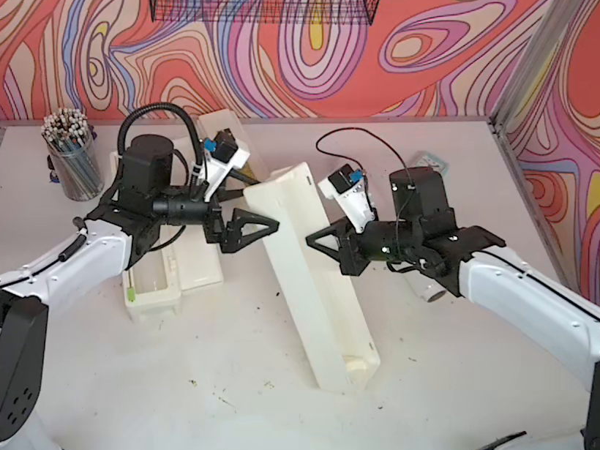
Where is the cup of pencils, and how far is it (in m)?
(68, 135), 0.954 m
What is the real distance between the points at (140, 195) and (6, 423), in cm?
31.1
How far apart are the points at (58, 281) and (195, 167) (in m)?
0.263
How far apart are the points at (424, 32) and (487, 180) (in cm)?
33.7
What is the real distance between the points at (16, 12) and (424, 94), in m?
0.889
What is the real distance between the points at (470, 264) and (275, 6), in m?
0.657
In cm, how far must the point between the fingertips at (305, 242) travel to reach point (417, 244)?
20.2
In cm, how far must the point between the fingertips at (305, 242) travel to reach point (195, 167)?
23.1
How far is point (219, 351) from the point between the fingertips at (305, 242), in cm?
23.9
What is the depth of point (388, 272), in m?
0.758
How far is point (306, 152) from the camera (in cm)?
74.6
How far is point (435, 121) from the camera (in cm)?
126.9
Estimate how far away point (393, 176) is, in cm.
70.9
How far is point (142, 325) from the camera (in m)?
0.923
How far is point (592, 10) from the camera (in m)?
0.971
